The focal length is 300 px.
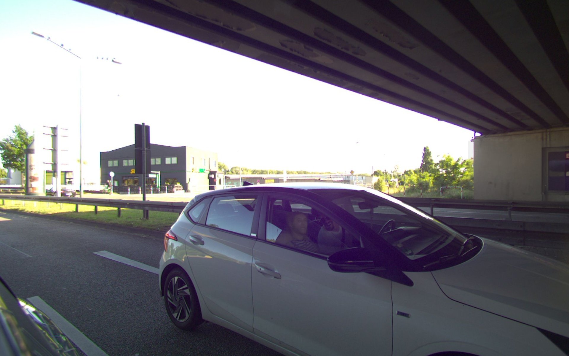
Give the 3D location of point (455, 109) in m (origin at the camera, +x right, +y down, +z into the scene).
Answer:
(8.84, -3.30, 14.93)

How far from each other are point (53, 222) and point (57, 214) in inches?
74.3

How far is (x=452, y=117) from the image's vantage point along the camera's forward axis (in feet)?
58.3

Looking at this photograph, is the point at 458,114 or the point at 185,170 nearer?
the point at 458,114

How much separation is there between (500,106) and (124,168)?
52860mm

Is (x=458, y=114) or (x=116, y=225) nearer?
(x=116, y=225)

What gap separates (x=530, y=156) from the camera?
19379 mm

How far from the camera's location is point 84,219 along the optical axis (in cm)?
1130

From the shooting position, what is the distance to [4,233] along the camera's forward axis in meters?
9.55

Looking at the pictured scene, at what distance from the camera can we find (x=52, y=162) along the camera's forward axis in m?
20.9

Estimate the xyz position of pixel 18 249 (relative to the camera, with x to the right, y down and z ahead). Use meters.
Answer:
(-6.09, 1.63, 6.88)

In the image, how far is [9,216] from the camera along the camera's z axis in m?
15.1

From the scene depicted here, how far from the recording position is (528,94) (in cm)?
1254

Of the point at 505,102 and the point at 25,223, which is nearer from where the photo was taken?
the point at 25,223

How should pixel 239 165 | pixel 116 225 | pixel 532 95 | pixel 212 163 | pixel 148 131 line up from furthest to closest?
pixel 239 165 → pixel 212 163 → pixel 532 95 → pixel 148 131 → pixel 116 225

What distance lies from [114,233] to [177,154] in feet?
136

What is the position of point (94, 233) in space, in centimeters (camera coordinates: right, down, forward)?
(-565, 168, 902)

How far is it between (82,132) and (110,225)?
12722 mm

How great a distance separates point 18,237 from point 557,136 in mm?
27243

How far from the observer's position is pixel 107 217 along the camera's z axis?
11.3 m

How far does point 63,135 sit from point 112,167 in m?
33.7

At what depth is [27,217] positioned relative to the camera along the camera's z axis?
570 inches

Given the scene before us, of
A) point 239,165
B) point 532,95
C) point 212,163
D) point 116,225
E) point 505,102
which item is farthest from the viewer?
point 239,165
